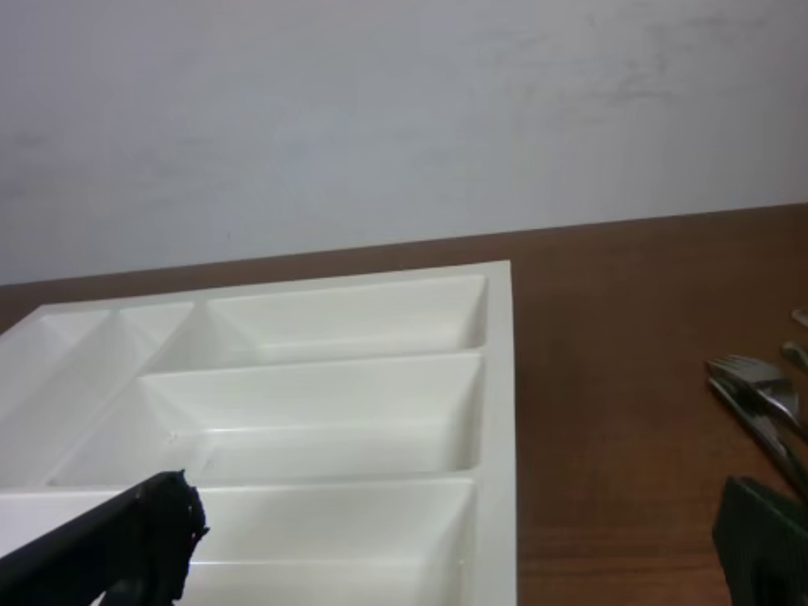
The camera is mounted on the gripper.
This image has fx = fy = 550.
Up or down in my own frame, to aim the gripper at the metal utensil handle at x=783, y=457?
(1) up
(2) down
(2) down

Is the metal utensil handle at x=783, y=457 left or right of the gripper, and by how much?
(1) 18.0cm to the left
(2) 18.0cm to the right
(2) 18.0cm to the right

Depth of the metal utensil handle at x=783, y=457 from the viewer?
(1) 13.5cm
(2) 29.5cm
(2) 29.5cm

